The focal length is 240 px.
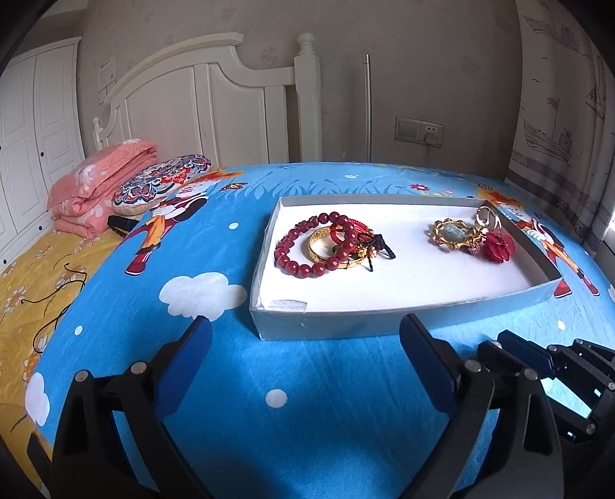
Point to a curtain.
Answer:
(565, 96)

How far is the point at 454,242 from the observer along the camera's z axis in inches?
9.18

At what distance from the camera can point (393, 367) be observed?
5.25 inches

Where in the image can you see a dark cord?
(62,312)

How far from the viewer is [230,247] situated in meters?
0.253

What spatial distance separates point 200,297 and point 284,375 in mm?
105

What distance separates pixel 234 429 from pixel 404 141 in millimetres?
895

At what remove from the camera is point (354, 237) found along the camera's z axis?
0.706 ft

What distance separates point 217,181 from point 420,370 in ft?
1.465

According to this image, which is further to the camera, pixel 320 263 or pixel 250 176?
pixel 250 176

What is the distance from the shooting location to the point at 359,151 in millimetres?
803

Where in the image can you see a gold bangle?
(319, 242)

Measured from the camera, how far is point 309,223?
0.248 metres

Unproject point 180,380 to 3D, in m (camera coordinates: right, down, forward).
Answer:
(-0.048, 0.049, 0.072)

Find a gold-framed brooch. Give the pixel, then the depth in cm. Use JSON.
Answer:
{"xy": [454, 234], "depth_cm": 23.2}

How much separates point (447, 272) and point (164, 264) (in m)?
0.297

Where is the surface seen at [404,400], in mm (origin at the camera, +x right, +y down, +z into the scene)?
(59, 89, 113)

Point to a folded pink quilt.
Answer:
[96, 188]

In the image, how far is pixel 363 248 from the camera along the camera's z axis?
214 mm

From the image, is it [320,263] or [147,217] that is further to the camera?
[147,217]

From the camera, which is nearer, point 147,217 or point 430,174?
point 147,217

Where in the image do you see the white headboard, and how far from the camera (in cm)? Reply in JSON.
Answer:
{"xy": [200, 108], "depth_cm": 79.7}

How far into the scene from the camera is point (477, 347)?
0.127m
